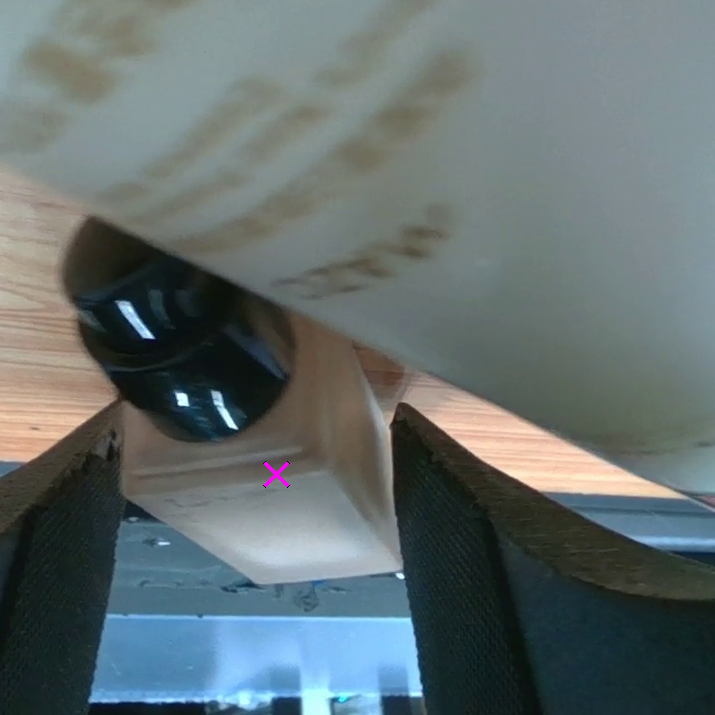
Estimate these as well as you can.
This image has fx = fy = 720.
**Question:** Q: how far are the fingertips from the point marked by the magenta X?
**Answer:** ~5.2 cm

